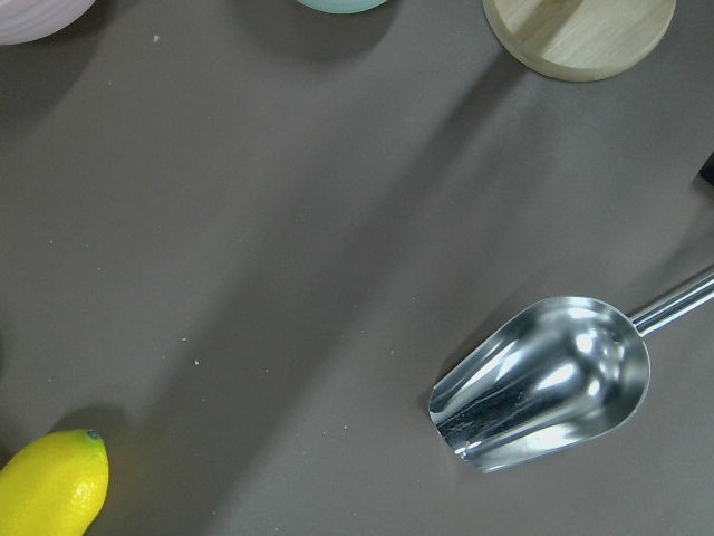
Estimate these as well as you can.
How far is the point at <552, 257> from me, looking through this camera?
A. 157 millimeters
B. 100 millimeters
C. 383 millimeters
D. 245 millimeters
C. 383 millimeters
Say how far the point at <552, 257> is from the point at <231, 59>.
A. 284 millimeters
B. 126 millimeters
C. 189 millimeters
A. 284 millimeters
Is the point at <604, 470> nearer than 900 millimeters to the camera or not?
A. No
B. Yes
B. Yes
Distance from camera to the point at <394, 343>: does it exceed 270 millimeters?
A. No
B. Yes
B. Yes
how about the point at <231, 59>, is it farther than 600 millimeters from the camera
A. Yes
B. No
B. No
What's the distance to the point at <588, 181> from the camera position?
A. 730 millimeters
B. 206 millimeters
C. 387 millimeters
C. 387 millimeters
